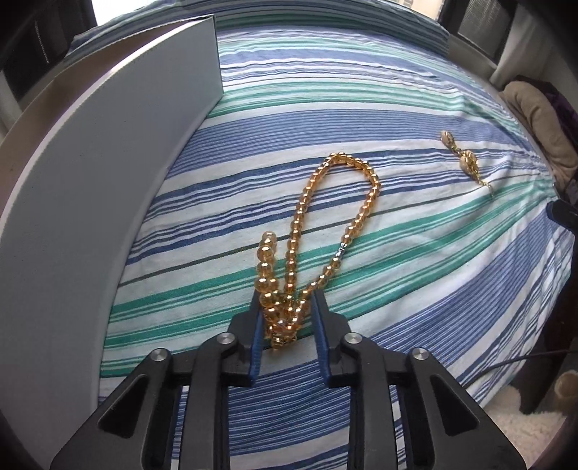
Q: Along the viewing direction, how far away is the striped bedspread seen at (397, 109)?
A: I'd say 0.220 m.
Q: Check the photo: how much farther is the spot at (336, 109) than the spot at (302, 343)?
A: By about 0.086 m.
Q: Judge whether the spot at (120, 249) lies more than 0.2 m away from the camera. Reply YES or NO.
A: NO
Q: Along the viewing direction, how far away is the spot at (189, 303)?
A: Approximately 0.123 m.
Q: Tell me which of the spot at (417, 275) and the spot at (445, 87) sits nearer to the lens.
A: Pretty sure it's the spot at (417, 275).
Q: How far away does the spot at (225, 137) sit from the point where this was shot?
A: It's about 0.177 m away.
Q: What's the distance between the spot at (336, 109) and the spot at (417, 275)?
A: They're about 0.180 m apart.
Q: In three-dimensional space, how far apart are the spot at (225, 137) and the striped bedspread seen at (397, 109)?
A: The distance is about 0.211 m.
